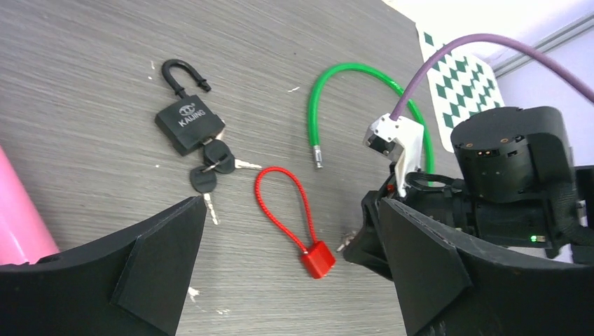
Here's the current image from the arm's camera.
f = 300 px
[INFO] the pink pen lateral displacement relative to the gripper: 187 millimetres left
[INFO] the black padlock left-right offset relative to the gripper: 108 millimetres left
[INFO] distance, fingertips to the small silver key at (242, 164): 211 millimetres
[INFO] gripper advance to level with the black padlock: 153 millimetres
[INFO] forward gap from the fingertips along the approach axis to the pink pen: 13 millimetres
